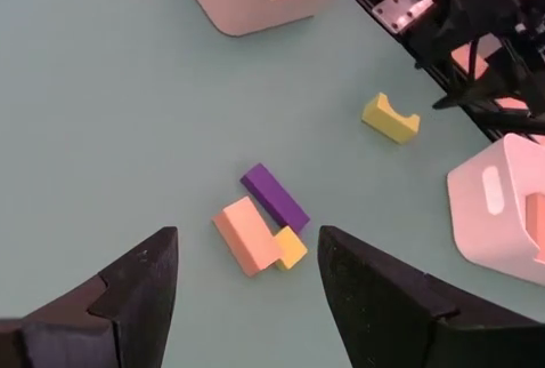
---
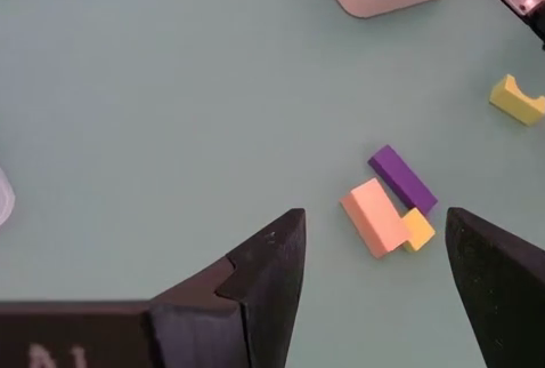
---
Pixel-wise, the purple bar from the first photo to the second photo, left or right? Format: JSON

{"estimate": "right"}

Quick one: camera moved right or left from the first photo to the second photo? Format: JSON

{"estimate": "left"}

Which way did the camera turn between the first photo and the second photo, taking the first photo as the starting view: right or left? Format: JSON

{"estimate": "left"}

